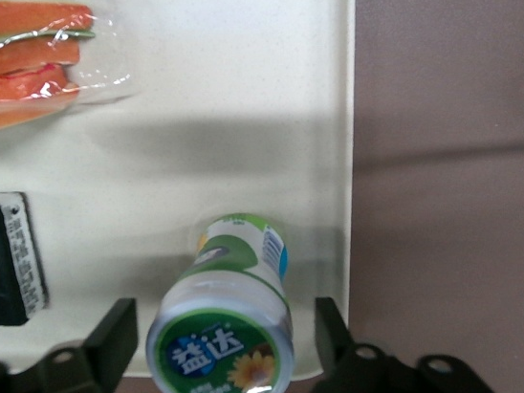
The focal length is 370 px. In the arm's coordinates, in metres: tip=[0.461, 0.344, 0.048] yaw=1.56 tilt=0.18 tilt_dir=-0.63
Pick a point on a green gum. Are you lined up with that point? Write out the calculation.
Green gum: pixel (224, 341)
Spot straight below the gripper: (228, 306)
Error right in the image ≈ 0.003 m
Error up in the image ≈ 0.004 m
Image right, in the arm's axes = (cos(yaw), sin(yaw)) = (cos(1.56), sin(1.56)) = (0.011, 1.000)
Image up, in the arm's axes = (-sin(yaw), cos(yaw)) = (-1.000, 0.011)
Move = error right × image right + error up × image up = 0.003 × (0.011, 1.000) + 0.004 × (-1.000, 0.011) = (-0.004, 0.003) m
Goal = tip + move = (0.461, 0.344) + (-0.004, 0.003) = (0.457, 0.347) m
Length of the move = √((-0.004)² + 0.003²) = 0.005 m
Lined up (within 0.02 m)? 0.005 < 0.02, so yes
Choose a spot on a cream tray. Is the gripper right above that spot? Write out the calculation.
Cream tray: pixel (249, 93)
Spot straight below the gripper: (228, 306)
Error right in the image ≈ 0.004 m
Error up in the image ≈ 0.085 m
Image right, in the arm's axes = (cos(yaw), sin(yaw)) = (cos(1.56), sin(1.56)) = (0.011, 1.000)
Image up, in the arm's axes = (-sin(yaw), cos(yaw)) = (-1.000, 0.011)
Move = error right × image right + error up × image up = 0.004 × (0.011, 1.000) + 0.085 × (-1.000, 0.011) = (-0.085, 0.005) m
Goal = tip + move = (0.461, 0.344) + (-0.085, 0.005) = (0.376, 0.349) m
Length of the move = √((-0.085)² + 0.005²) = 0.085 m
Lined up (within 0.02 m)? 0.085 ≥ 0.02, so no
